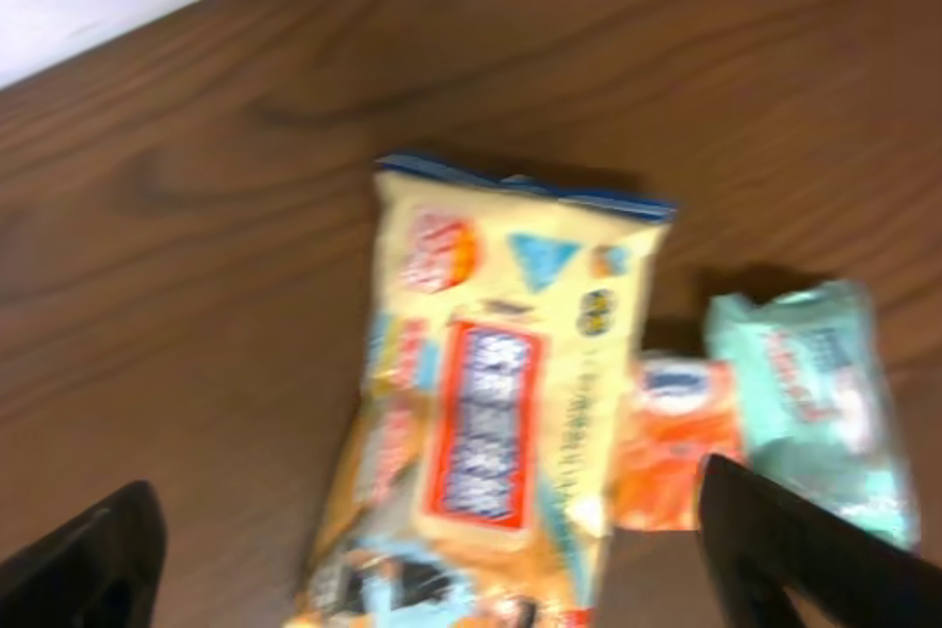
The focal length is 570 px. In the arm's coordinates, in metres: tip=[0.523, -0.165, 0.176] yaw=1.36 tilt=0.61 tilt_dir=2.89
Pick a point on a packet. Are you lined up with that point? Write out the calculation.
Packet: at (463, 532)
Going straight down, the gripper lands at: (404, 456)
Gap right in the picture ~ 0.024 m
Gap up in the picture ~ -0.030 m
Picture right, in the arm's axes = (cos(yaw), sin(yaw)) = (cos(1.36), sin(1.36)) = (0.209, 0.978)
Picture up, in the arm's axes = (-sin(yaw), cos(yaw)) = (-0.978, 0.209)
Move = gap right * picture right + gap up * picture up = 0.024 * (0.209, 0.978) + (-0.030) * (-0.978, 0.209) = (0.034, 0.017) m
Goal = tip + move = (0.523, -0.165) + (0.034, 0.017) = (0.557, -0.148) m
Length of the move = sqrt(0.034**2 + 0.017**2) = 0.038 m
Lined up (within 0.02 m)? 0.038 >= 0.02, so no
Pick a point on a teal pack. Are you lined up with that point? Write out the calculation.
Teal pack: at (796, 342)
Going straight down, the gripper lands at: (404, 456)
Gap right in the picture ~ 0.174 m
Gap up in the picture ~ 0.051 m
Picture right, in the arm's axes = (cos(yaw), sin(yaw)) = (cos(1.36), sin(1.36)) = (0.209, 0.978)
Picture up, in the arm's axes = (-sin(yaw), cos(yaw)) = (-0.978, 0.209)
Move = gap right * picture right + gap up * picture up = 0.174 * (0.209, 0.978) + 0.051 * (-0.978, 0.209) = (-0.014, 0.181) m
Goal = tip + move = (0.523, -0.165) + (-0.014, 0.181) = (0.509, 0.016) m
Length of the move = sqrt((-0.014)**2 + 0.181**2) = 0.182 m
Lined up (within 0.02 m)? 0.182 >= 0.02, so no
